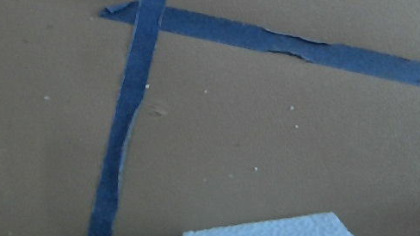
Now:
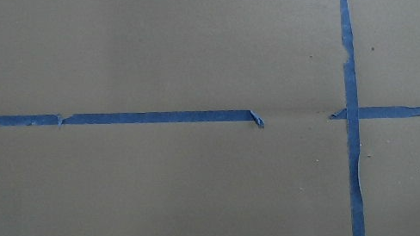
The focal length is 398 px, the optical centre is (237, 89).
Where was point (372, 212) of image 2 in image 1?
[134, 226]
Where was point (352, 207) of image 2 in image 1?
[97, 207]
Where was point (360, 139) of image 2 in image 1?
[152, 74]
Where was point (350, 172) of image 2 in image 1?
[113, 138]
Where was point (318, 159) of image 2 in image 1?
[53, 96]
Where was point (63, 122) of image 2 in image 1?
out of view
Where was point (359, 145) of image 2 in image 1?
[147, 88]
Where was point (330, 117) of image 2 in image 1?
[102, 14]
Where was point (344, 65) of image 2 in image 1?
out of view
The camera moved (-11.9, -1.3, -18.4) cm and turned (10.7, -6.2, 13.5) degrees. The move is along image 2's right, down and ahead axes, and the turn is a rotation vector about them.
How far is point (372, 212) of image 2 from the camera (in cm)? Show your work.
Match in image 1: (134, 226)
Lens distortion: small
Corrected for the turn = (134, 226) rotated by (-10.7, 6.2, -13.5) degrees = (217, 329)
Shift in x = 217 - 372 = -155 px
Pixels from centre = 217 - 237 = -20 px
Depth = (focal length * move right - pixels from centre * move ahead) / shift = (398 * (-11.9) - (-20) * (-18.4)) / (-155) = (-4736.2 - 368) / (-155) = -5104.2 / (-155) = 32.9 cm
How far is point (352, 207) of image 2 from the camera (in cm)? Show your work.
Match in image 1: (97, 207)
Lens distortion: small
Corrected for the turn = (97, 207) rotated by (-10.7, 6.2, -13.5) degrees = (176, 315)
Shift in x = 176 - 352 = -176 px
Pixels from centre = 176 - 237 = -61 px
Depth = (focal length * move right - pixels from centre * move ahead) / shift = (398 * (-11.9) - (-61) * (-18.4)) / (-176) = (-4736.2 - 1122.4) / (-176) = -5858.6 / (-176) = 33.3 cm
